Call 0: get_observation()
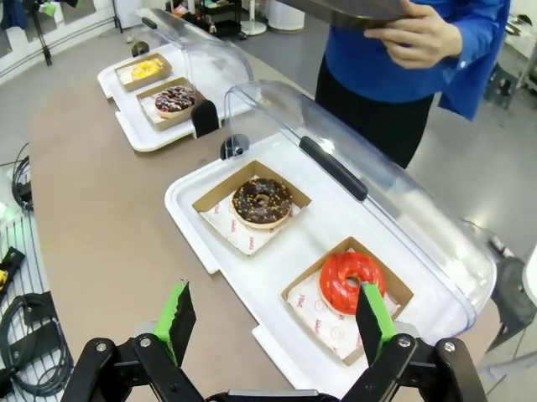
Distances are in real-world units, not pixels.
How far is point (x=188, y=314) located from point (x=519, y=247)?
84.7 in.
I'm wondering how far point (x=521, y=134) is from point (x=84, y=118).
134.0 in.
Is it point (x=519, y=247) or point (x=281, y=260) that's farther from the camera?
Point (x=519, y=247).
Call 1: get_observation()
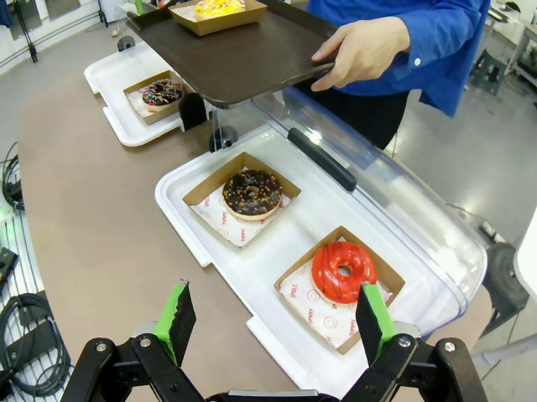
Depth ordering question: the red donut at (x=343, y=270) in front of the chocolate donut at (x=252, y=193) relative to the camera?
Yes.
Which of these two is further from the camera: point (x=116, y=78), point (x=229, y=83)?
Point (x=116, y=78).
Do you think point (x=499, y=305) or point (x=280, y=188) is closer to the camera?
Point (x=280, y=188).
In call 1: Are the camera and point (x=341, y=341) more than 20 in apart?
No.
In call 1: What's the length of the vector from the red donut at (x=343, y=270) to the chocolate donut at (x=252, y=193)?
7.2 in.
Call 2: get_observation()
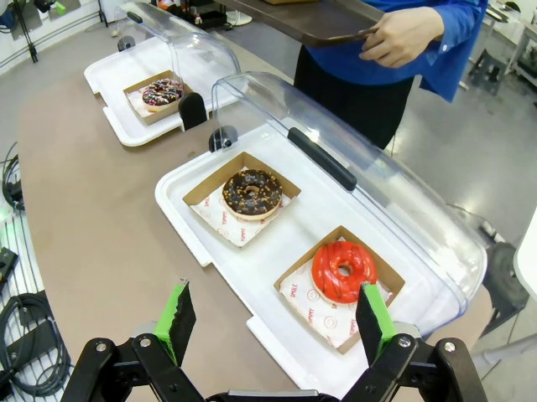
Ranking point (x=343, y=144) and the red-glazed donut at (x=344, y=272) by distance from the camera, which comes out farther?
The red-glazed donut at (x=344, y=272).
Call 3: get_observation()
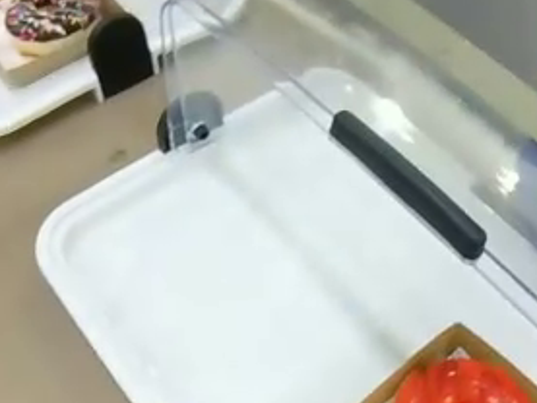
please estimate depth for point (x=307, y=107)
13.9 in.
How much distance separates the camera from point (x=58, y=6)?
25.2 in.
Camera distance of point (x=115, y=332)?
18.5 in.
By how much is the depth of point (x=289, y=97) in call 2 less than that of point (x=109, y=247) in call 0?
2.6 in.
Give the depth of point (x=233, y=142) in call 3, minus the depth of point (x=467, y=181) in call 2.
-46.3 in.
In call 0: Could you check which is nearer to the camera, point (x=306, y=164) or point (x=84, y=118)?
Point (x=306, y=164).
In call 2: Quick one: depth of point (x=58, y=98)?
26.5 in.
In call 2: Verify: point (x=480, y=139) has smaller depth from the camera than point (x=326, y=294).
No.
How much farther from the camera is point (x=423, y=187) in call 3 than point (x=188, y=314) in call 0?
6.4 in.
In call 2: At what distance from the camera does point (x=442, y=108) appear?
86.1 in.
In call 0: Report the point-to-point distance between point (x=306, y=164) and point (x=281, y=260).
8.0 in.
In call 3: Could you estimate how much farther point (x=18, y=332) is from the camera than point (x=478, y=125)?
4.8 in.
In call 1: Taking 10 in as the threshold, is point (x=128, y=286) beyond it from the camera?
Yes.
